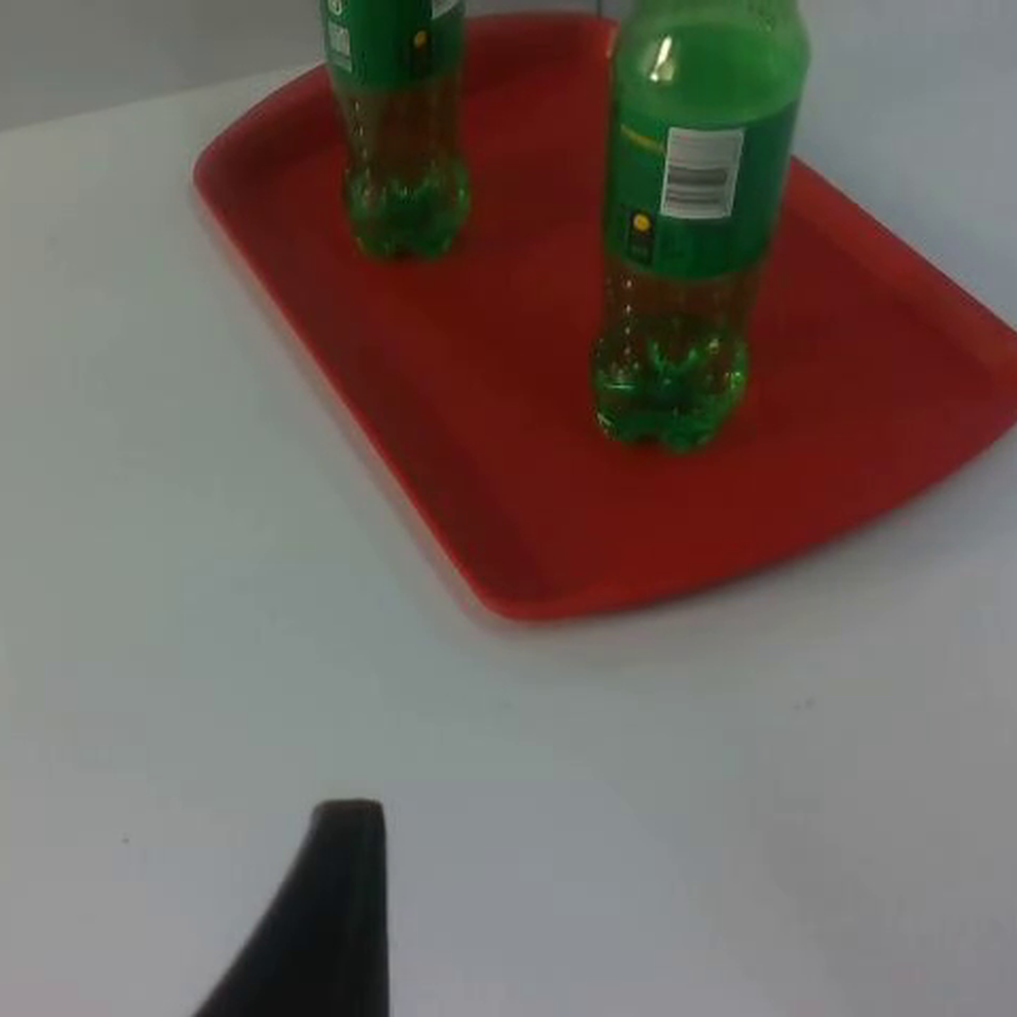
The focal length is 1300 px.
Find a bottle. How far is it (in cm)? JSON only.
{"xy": [710, 73], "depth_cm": 40.5}
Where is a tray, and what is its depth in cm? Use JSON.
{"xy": [884, 380], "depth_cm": 54.9}
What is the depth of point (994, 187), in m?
0.63
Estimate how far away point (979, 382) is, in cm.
54.3
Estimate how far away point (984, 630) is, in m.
0.47
